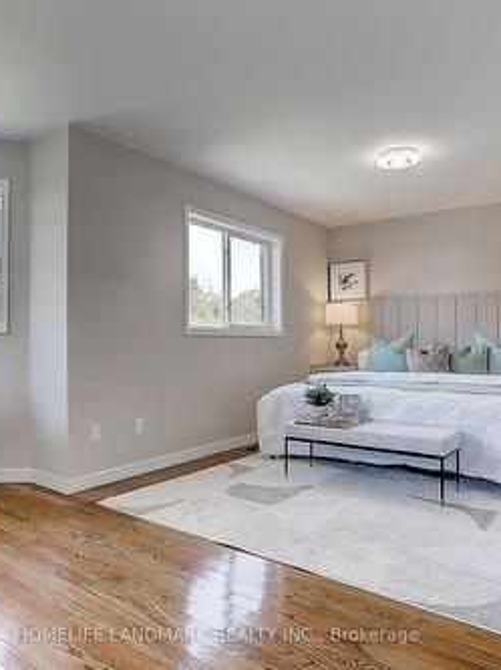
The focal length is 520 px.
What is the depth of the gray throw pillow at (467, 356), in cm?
472.3
